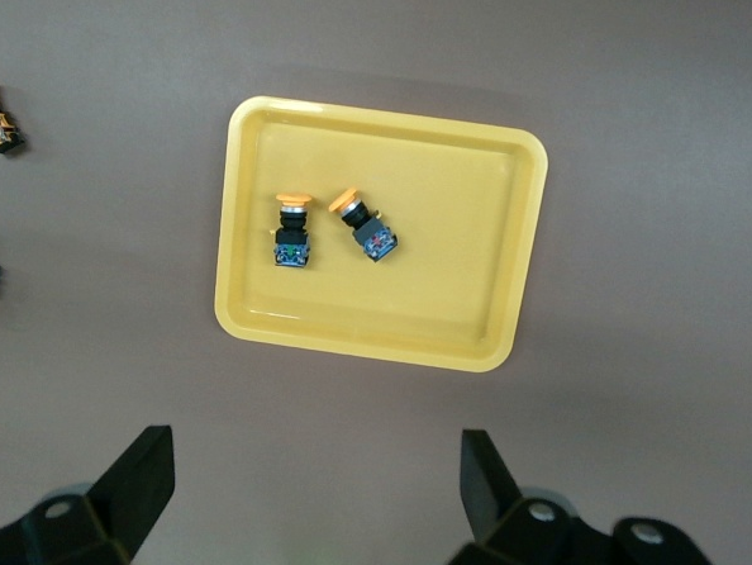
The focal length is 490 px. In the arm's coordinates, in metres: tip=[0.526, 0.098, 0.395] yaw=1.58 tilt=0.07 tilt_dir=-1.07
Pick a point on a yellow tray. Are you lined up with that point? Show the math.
Yellow tray: pixel (455, 188)
Where the gripper would land: (364, 263)
Error right in the image ≈ 0.100 m
Error up in the image ≈ 0.083 m
Image right, in the arm's axes = (cos(yaw), sin(yaw)) = (cos(1.58), sin(1.58)) = (-0.009, 1.000)
Image up, in the arm's axes = (-sin(yaw), cos(yaw)) = (-1.000, -0.009)
Move = error right · image right + error up · image up = 0.100 · (-0.009, 1.000) + 0.083 · (-1.000, -0.009) = (-0.084, 0.099) m
New position = tip + move = (0.526, 0.098) + (-0.084, 0.099) = (0.442, 0.197) m
Length of the move = √((-0.084)² + 0.099²) = 0.130 m
Lined up (within 0.02 m)? 0.130 ≥ 0.02, so no
